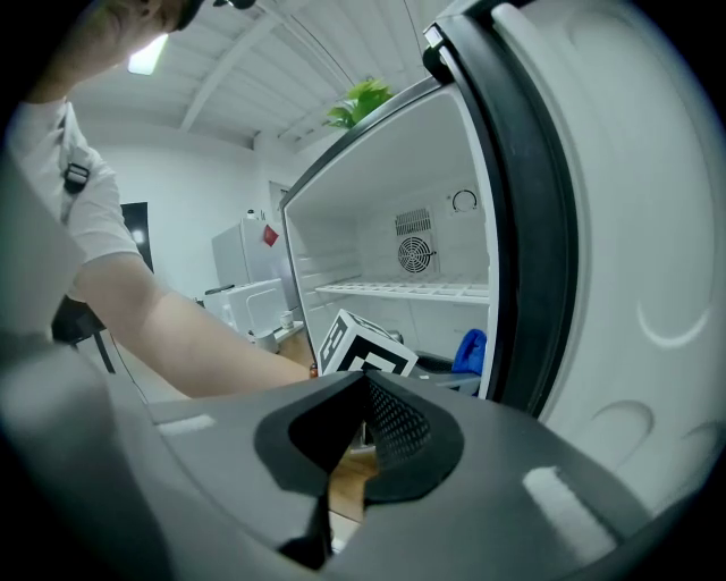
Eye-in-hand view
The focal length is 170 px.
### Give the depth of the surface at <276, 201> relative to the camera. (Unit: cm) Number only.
192.7

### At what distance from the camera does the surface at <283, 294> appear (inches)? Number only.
34.5

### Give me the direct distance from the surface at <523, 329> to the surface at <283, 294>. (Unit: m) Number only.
0.968

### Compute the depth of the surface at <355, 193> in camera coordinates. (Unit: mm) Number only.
320

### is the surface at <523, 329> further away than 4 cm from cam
Yes.

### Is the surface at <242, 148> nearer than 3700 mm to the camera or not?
Yes.

